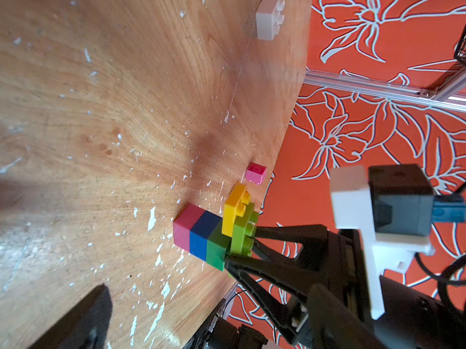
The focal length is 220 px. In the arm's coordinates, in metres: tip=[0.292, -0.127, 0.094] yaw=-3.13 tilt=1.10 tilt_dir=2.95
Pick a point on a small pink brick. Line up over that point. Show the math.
Small pink brick: at (255, 173)
Going straight down, the gripper lands at: (85, 226)
Gap right in the image ≈ 0.289 m
Gap up in the image ≈ -0.156 m (measured in the arm's xy plane; from this camera angle, the point appears above the landing spot)
Image right, in the arm's axes = (cos(yaw), sin(yaw)) = (cos(-3.13), sin(-3.13)) = (-1.000, -0.012)
Image up, in the arm's axes = (-sin(yaw), cos(yaw)) = (0.012, -1.000)
Move = gap right × image right + gap up × image up = 0.289 × (-1.000, -0.012) + (-0.156) × (0.012, -1.000) = (-0.291, 0.153) m
New position = tip + move = (0.292, -0.127) + (-0.291, 0.153) = (0.001, 0.026) m
Distance to move = √((-0.291)² + 0.153²) = 0.329 m
Already lined up (within 0.02 m)? 0.329 ≥ 0.02, so no
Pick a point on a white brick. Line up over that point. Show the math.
White brick: at (270, 16)
Going straight down, the gripper lands at: (85, 226)
Gap right in the image ≈ 0.246 m
Gap up in the image ≈ 0.077 m
Image right, in the arm's axes = (cos(yaw), sin(yaw)) = (cos(-3.13), sin(-3.13)) = (-1.000, -0.012)
Image up, in the arm's axes = (-sin(yaw), cos(yaw)) = (0.012, -1.000)
Move = gap right × image right + gap up × image up = 0.246 × (-1.000, -0.012) + 0.077 × (0.012, -1.000) = (-0.245, -0.080) m
New position = tip + move = (0.292, -0.127) + (-0.245, -0.080) = (0.047, -0.207) m
Distance to move = √((-0.245)² + (-0.080)²) = 0.258 m
Already lined up (within 0.02 m)? 0.258 ≥ 0.02, so no
